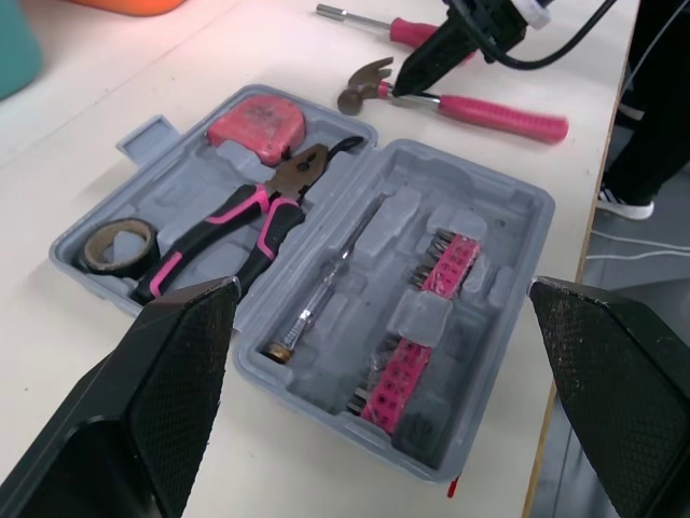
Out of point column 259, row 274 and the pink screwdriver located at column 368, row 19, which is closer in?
Point column 259, row 274.
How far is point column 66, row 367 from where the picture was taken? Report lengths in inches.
9 inches.
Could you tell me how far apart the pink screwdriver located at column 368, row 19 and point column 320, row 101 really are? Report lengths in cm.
14 centimetres.
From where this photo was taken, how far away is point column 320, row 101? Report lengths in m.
0.37 metres.
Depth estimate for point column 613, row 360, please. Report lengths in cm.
7 centimetres.
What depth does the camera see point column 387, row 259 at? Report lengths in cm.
26 centimetres.
